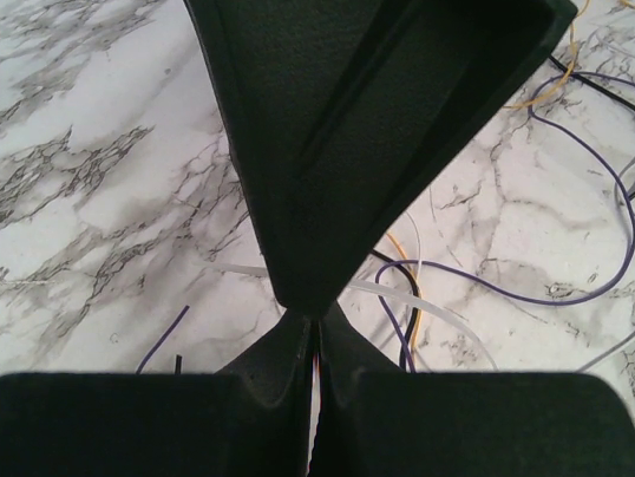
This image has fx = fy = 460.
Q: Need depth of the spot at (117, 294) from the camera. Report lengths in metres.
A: about 0.245 m
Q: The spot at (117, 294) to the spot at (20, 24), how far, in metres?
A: about 0.280 m
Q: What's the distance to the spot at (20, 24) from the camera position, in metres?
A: about 0.377 m
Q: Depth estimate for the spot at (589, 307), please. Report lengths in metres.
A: about 0.225 m
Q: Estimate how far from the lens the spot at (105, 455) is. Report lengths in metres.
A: about 0.030 m
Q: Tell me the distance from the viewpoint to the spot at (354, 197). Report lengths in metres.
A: about 0.096 m
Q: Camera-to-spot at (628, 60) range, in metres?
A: about 0.313 m
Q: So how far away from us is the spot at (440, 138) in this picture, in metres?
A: about 0.089 m
